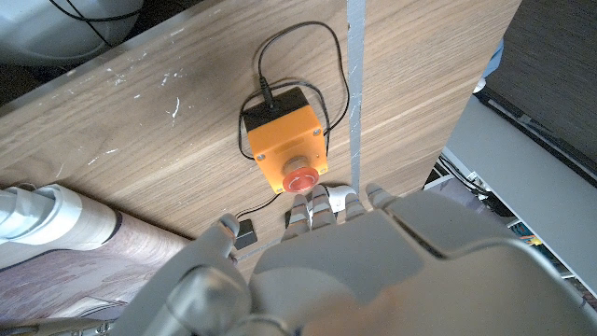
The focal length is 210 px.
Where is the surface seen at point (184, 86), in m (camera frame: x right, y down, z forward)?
(-0.101, -0.074, 0.190)

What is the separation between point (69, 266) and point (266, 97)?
35.9 cm

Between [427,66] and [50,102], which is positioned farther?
[427,66]

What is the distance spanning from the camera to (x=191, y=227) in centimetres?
36.1

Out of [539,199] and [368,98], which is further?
[539,199]

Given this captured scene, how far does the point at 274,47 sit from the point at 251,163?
0.15 m

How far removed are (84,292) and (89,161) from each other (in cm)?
30.3

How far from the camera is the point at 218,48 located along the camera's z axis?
6.98 inches

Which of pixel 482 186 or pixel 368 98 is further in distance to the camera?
pixel 482 186

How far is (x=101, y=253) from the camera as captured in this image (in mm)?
257

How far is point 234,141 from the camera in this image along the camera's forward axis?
0.840 feet

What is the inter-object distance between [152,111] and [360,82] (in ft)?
0.75

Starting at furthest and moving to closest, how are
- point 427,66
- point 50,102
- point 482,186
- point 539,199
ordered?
point 482,186
point 539,199
point 427,66
point 50,102

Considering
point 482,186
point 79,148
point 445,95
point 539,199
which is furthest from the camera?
point 482,186

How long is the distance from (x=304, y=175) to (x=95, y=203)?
0.24 meters

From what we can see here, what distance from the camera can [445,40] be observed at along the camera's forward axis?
252 millimetres

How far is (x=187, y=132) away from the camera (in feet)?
0.74

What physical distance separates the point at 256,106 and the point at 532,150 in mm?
1870

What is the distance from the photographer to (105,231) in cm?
23.4

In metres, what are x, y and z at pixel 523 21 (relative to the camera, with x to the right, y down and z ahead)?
(1.152, -0.703, 1.041)

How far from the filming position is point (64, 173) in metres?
0.21

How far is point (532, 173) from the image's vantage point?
1.25 metres

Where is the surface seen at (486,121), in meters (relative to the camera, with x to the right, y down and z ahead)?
(1.358, -0.336, 1.464)
